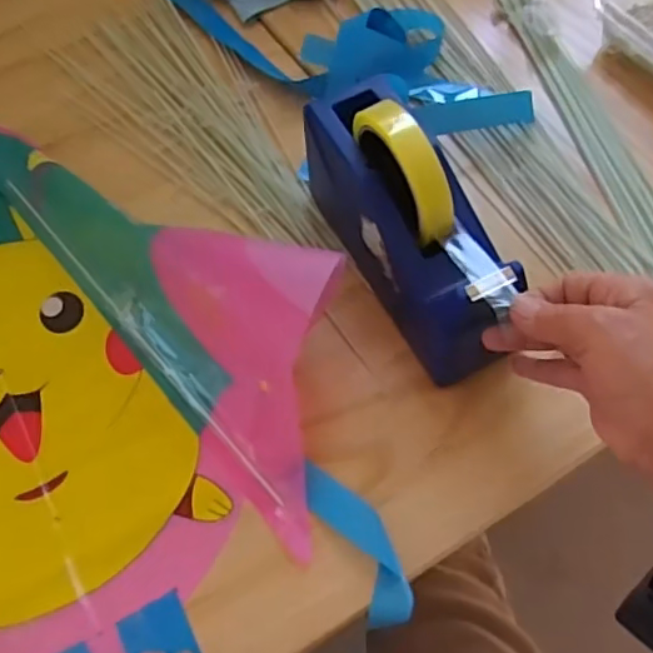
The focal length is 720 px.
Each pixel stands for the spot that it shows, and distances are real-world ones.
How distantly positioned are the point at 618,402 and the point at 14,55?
633 millimetres

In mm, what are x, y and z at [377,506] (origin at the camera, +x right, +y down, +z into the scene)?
(32, 114, 451)

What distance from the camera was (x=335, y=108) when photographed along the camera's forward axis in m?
0.50

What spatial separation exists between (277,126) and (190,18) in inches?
6.79

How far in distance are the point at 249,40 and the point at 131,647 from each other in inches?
20.81

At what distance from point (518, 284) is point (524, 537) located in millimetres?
698

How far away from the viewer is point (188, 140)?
0.62m

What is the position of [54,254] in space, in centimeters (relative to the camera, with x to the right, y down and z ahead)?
(-21.4, -5.6, 56.4)

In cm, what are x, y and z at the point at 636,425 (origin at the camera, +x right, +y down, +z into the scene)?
(14.8, 4.7, 34.0)

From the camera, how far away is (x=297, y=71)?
0.65 meters

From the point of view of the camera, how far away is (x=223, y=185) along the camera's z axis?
0.59m

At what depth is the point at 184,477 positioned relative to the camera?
476 millimetres

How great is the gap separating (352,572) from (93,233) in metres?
0.31

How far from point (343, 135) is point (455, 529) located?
0.27m

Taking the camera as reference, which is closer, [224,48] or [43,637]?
[43,637]

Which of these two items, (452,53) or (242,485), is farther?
(452,53)

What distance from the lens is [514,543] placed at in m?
1.02

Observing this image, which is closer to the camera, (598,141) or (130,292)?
(130,292)

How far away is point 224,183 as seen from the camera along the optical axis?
59.3 cm

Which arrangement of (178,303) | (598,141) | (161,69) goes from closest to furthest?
(178,303) → (598,141) → (161,69)

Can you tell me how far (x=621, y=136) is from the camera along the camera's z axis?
1.944 feet

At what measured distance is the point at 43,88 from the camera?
0.67 meters

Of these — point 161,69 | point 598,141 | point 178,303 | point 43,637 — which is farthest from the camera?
point 161,69
